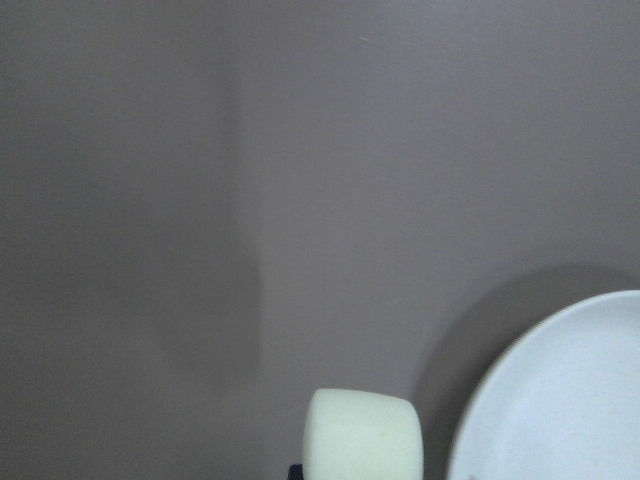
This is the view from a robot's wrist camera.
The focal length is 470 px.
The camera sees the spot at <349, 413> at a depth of 0.13m.
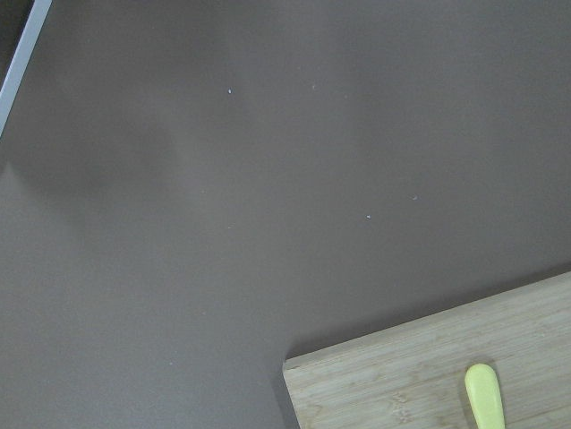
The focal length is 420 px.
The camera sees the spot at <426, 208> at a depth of 0.30m.
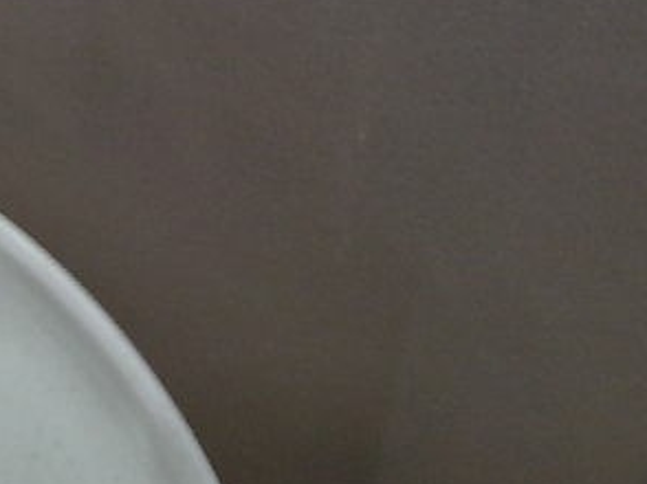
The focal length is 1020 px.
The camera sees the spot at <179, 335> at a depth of 0.16m.
